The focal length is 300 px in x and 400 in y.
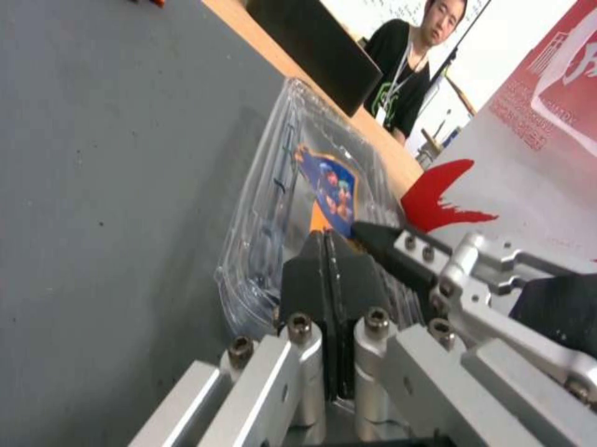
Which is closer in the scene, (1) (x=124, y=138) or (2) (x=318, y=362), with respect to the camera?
(2) (x=318, y=362)

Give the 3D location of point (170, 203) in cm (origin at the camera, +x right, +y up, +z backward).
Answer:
(-5.9, 0.9, -14.1)

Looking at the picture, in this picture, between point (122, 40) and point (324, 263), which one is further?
point (122, 40)

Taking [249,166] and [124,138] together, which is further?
[249,166]

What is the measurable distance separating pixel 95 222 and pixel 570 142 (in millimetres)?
350

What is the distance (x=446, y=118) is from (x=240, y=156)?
3116 mm

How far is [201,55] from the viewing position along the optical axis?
255mm

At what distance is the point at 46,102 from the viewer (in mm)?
126

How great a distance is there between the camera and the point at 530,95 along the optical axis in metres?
0.318

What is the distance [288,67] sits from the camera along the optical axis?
0.441 m

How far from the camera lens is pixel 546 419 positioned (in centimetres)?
6.5

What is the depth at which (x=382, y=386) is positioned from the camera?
94mm

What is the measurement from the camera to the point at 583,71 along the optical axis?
27.7cm

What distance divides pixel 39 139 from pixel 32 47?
1.93 inches

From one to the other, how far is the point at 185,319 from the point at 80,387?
0.122 feet

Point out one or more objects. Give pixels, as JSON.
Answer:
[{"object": "lid", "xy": [311, 179]}]

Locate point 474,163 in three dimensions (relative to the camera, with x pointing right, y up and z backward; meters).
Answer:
(0.203, 0.055, -0.347)

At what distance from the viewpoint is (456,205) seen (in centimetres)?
34.5
